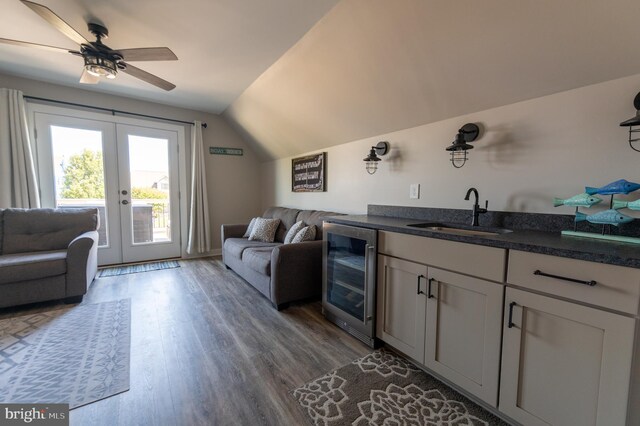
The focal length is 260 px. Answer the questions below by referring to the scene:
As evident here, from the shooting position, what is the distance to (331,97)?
8.41 feet

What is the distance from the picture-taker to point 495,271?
1.24 m

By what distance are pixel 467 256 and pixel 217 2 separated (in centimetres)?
230

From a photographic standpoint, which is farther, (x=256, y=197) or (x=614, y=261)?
(x=256, y=197)

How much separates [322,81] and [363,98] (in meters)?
0.45

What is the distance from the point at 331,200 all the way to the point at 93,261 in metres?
2.90

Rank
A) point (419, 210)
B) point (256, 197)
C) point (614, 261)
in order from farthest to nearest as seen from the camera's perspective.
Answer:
point (256, 197) > point (419, 210) > point (614, 261)

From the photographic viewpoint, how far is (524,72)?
151cm

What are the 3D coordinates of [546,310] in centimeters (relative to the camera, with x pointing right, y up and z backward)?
(96, -41, -108)

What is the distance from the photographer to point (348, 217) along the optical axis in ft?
7.61

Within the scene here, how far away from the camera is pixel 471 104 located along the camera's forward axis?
1.83 m

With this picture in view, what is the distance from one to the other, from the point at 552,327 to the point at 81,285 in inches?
146

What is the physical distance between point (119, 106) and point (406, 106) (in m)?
4.06

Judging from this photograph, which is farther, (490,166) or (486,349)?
(490,166)

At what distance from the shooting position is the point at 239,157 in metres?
4.83

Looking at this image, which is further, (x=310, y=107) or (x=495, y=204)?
(x=310, y=107)

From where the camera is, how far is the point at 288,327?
7.21ft

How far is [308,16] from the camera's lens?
6.19 ft

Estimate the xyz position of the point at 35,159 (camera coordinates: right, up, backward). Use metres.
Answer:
(-3.62, 0.68, -3.25)

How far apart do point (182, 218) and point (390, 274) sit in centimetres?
386

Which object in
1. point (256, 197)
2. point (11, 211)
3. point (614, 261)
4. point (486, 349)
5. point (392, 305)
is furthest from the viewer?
point (256, 197)

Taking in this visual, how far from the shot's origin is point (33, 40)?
2.32m

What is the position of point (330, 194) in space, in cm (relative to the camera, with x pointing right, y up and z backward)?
(14, 24, -331)
